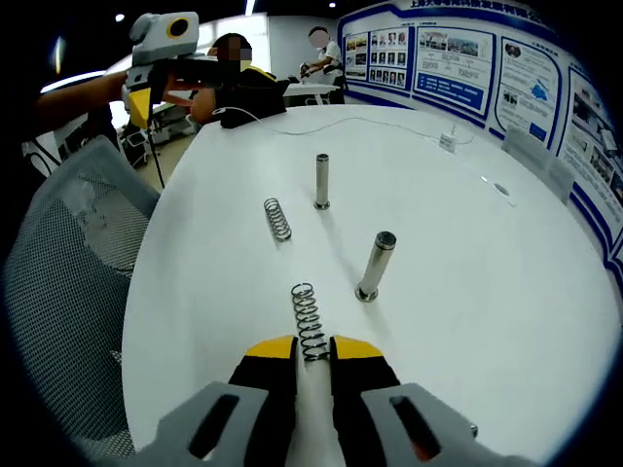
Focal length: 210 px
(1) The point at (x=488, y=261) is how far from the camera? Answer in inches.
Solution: 6.3 inches.
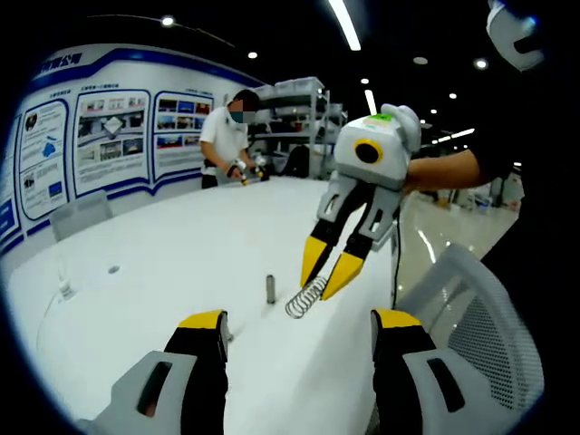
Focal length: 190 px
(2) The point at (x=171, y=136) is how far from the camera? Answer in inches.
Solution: 71.4 inches.
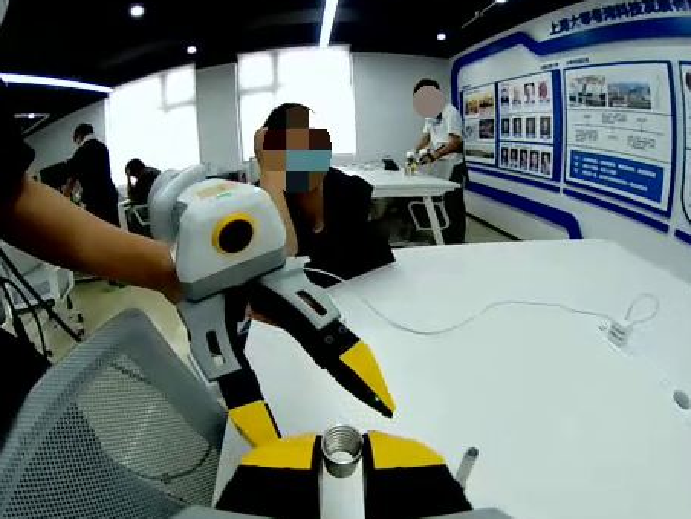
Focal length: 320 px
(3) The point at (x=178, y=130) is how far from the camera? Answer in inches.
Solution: 159.3 inches.
